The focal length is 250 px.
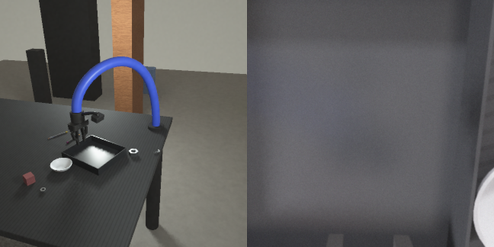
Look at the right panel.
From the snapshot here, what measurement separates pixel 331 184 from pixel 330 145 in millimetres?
34

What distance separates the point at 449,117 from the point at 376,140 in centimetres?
6.1

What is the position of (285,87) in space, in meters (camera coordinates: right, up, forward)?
(-0.067, 0.028, 0.194)

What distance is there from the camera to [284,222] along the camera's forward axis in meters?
0.22

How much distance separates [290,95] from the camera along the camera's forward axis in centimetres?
19.6

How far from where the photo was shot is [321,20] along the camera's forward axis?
0.19m

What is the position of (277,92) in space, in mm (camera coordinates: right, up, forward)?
(-73, 25, 195)

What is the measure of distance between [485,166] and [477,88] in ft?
0.25

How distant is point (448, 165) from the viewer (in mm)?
215

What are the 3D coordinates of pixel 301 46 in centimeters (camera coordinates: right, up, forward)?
(-5.3, 5.9, 18.9)

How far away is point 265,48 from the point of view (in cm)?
18.8

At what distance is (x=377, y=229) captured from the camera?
8.77 inches

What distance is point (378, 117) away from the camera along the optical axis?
203 millimetres

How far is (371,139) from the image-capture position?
207 mm

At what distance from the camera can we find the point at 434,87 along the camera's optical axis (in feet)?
0.66
